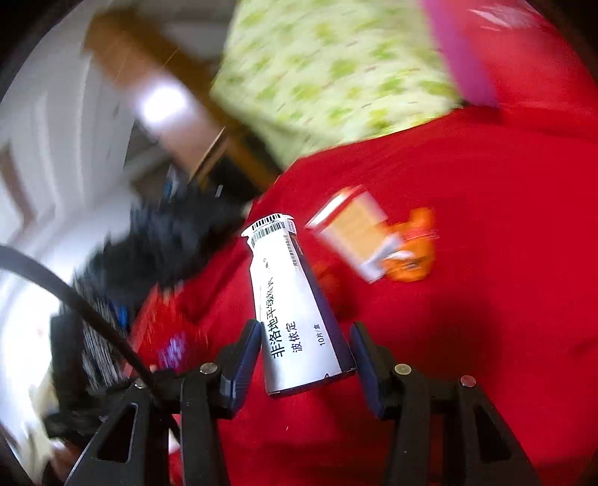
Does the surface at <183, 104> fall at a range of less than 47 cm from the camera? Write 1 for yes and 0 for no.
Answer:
0
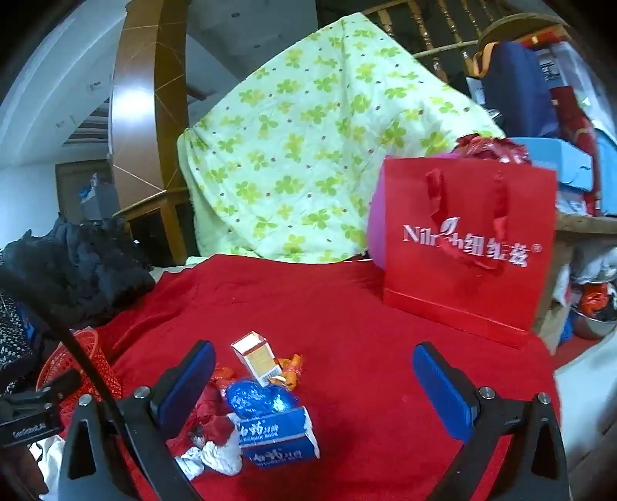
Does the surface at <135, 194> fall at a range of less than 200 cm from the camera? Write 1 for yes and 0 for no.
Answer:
1
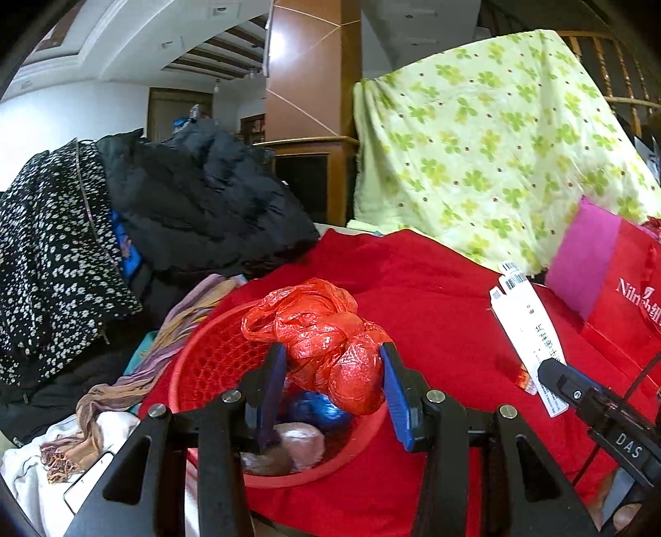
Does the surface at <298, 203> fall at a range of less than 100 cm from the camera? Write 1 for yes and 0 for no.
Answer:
1
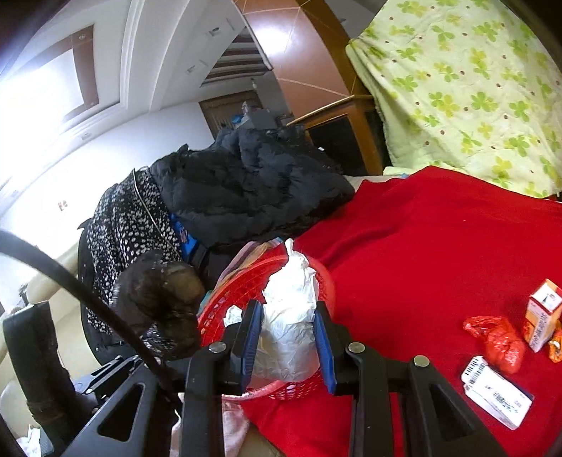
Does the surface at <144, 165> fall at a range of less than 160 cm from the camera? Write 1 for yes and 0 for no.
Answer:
0
